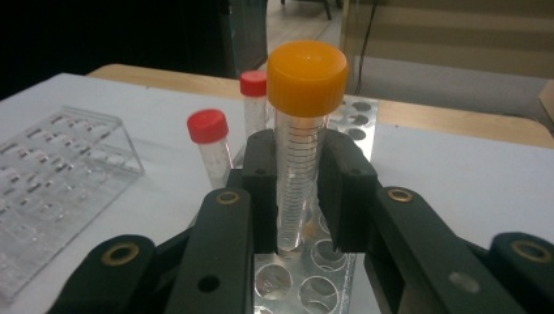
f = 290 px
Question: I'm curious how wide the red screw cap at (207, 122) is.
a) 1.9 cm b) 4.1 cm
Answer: a

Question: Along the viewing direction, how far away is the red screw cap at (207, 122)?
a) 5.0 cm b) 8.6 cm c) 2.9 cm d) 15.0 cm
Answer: d

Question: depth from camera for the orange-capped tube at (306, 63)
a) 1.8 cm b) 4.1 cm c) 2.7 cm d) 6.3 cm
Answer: d

